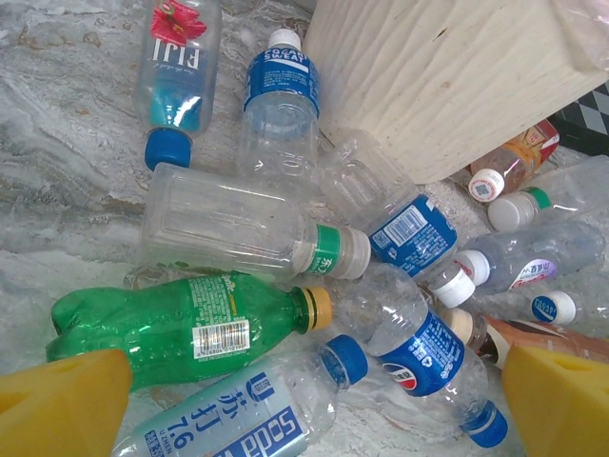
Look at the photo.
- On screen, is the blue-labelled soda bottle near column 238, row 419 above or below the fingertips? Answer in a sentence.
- In the photo, the blue-labelled soda bottle near column 238, row 419 is below the fingertips.
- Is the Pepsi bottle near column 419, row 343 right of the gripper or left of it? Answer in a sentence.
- In the photo, the Pepsi bottle near column 419, row 343 is found to the right of the gripper.
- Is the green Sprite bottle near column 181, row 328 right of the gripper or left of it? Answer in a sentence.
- In the photo, the green Sprite bottle near column 181, row 328 is found to the left of the gripper.
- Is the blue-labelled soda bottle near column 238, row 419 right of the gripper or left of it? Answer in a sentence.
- In the photo, the blue-labelled soda bottle near column 238, row 419 is found to the left of the gripper.
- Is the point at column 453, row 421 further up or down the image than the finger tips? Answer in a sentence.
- In the image, the point at column 453, row 421 appears further down.
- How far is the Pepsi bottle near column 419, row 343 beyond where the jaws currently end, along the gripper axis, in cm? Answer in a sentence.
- Looking down the gripper's axis, the fingertips are behind the Pepsi bottle near column 419, row 343 by 12.6 cm.
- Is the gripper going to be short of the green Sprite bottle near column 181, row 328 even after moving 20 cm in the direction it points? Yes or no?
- No
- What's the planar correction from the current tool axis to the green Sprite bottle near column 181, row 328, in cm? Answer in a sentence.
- To line the gripper up with the green Sprite bottle near column 181, row 328 in its own frame, it should move 7.1 cm left and 6.3 cm down.
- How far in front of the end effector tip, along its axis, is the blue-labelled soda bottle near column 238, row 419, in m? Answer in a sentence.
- The approach-axis offset between the TCP and the blue-labelled soda bottle near column 238, row 419 is 0.063 m.
